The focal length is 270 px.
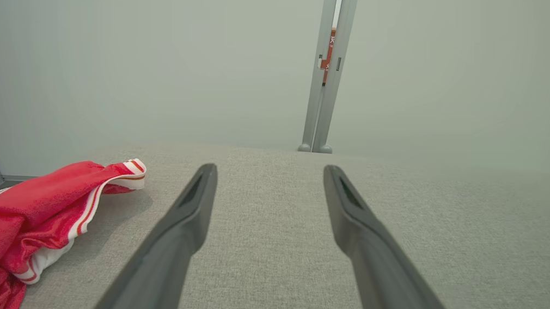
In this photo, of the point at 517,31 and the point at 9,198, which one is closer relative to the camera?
the point at 9,198

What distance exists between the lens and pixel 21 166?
799 millimetres

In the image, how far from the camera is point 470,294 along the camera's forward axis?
246 mm

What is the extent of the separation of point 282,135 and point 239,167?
42.2 centimetres

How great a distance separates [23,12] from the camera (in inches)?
24.18

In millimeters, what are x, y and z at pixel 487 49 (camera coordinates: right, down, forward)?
(576, -285, 732)

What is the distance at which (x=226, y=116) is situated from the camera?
77.6 cm

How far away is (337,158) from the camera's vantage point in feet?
1.586

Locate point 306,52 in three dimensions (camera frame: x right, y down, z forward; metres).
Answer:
(0.084, -0.272, 0.714)

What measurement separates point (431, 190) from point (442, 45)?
516 mm

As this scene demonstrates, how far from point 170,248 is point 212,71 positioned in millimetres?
712

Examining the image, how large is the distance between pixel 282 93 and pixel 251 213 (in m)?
0.510

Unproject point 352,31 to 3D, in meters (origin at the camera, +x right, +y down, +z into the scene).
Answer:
(0.198, -0.319, 0.696)

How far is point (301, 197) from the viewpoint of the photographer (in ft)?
1.145

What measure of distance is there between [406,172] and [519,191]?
182mm

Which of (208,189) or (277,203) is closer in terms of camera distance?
(208,189)

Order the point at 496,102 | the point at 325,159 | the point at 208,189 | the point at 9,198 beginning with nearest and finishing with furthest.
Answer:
the point at 208,189, the point at 9,198, the point at 325,159, the point at 496,102

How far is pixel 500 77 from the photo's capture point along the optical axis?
2.523 ft

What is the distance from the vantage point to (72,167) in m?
0.287

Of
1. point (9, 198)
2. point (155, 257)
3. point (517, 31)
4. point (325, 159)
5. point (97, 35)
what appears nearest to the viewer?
point (155, 257)

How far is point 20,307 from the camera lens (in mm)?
192

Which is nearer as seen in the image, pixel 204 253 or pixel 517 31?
pixel 204 253

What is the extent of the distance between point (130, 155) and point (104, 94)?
1.369 ft
